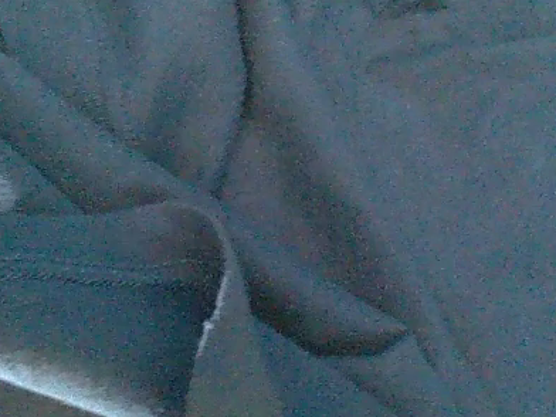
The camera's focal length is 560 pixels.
<question>Does pixel (4, 325) sit beyond the 0.06m mark from the camera?
A. Yes
B. No</question>
<answer>A.</answer>
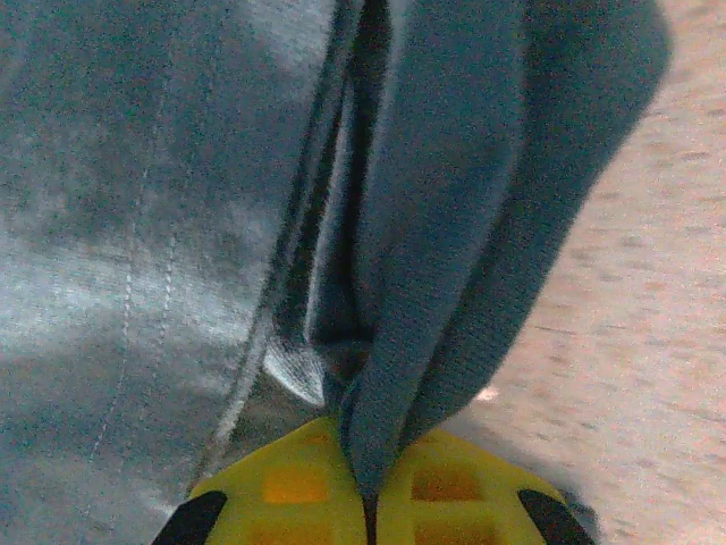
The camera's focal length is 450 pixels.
<question>Does pixel (24, 114) sit beyond the 0.07m mark from the camera?
A. No
B. Yes</question>
<answer>B.</answer>
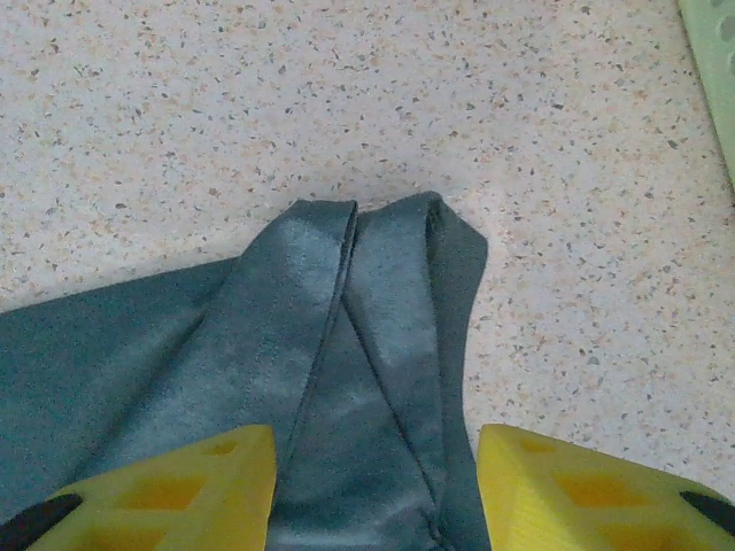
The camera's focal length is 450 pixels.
<question>Does pixel (55, 288) sit beyond the 0.1m mark from the camera?
A. Yes
B. No</question>
<answer>A.</answer>
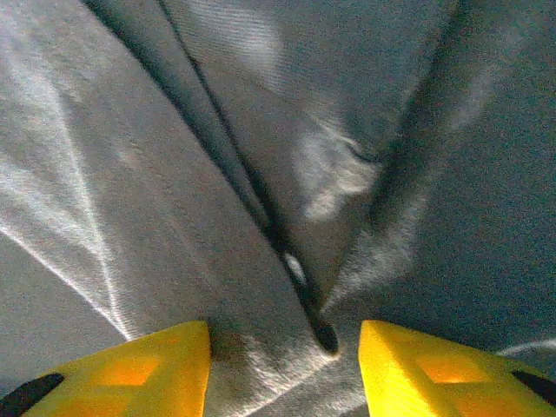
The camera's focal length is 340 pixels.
<question>Does pixel (248, 25) sit beyond the 0.03m mark from the camera?
A. Yes
B. No</question>
<answer>A.</answer>
